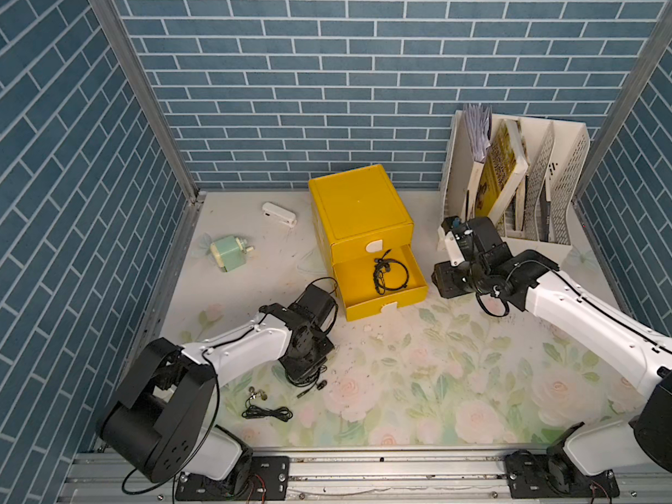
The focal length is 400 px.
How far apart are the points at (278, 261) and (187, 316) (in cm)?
25.5
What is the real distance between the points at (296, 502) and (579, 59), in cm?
111.7
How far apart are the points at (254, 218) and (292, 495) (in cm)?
70.3
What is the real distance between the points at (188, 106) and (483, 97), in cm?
75.9
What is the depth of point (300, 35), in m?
0.907
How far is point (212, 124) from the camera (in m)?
1.088
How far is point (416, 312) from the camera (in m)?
0.978
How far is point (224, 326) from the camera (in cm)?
96.0
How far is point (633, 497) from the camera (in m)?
0.734
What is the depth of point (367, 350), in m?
0.921
